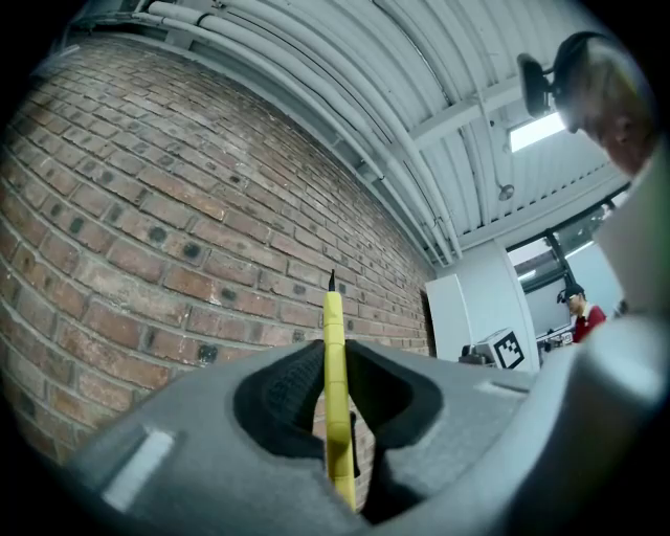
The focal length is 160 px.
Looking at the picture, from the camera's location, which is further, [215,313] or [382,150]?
[382,150]

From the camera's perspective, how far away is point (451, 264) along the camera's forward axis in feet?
6.612

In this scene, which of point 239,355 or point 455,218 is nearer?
point 239,355

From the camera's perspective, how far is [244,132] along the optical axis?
0.429 metres

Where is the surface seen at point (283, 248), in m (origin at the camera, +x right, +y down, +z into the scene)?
(-0.142, -0.050, 0.418)

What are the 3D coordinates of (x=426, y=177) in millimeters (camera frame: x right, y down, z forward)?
(672, -660, 979)

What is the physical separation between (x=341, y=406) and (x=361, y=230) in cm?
78.0

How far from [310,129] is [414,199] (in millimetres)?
936

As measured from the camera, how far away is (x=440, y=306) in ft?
3.457

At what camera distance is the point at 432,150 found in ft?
3.631

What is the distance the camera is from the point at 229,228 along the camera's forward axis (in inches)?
12.74

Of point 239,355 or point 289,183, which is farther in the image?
point 289,183

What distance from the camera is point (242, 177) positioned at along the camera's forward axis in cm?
38.4

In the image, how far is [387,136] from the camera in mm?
1067

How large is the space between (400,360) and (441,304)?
4.153 feet

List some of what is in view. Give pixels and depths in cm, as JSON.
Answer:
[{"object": "yellow utility knife", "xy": [333, 387], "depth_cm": 9.0}]

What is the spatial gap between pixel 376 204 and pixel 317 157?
58.5cm

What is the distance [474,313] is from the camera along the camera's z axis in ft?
5.116
